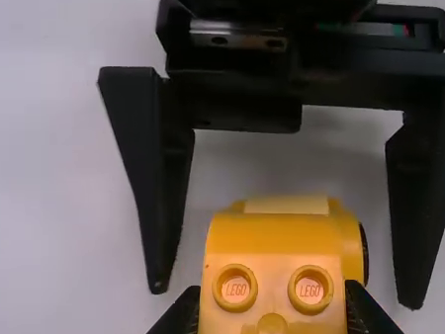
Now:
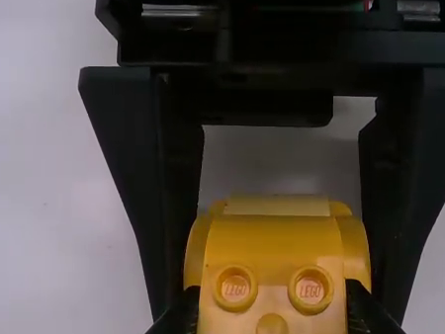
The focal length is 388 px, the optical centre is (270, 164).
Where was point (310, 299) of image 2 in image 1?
moved
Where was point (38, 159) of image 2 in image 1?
[105, 161]
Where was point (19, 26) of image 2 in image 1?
[85, 55]
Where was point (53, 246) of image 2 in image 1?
[120, 229]
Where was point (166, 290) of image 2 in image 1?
moved
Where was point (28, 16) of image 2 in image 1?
[92, 47]
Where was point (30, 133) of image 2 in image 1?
[97, 141]
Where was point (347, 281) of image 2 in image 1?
on the gripper
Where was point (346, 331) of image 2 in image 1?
on the gripper
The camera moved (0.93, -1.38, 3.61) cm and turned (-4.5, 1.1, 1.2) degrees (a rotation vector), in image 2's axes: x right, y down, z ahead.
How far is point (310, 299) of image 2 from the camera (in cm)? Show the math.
Match in image 1: it moved, so can't triangulate
Estimated depth: about 8.2 cm
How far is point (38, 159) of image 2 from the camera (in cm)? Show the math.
Match in image 1: (105, 161)
Lens distortion: small
Corrected for the turn = (105, 161) rotated by (4.5, -1.1, -1.2) degrees = (95, 134)
Parallax in x = 95 - 38 = 57 px
Pixels from centre = 95 - 270 = -175 px
Depth = (focal length * move right - pixels from centre * move ahead) / parallax = (388 * 0.93 - (-175) * 3.61) / 57 = (360.84 - (-631.75)) / 57 = 992.59 / 57 = 17.4 cm
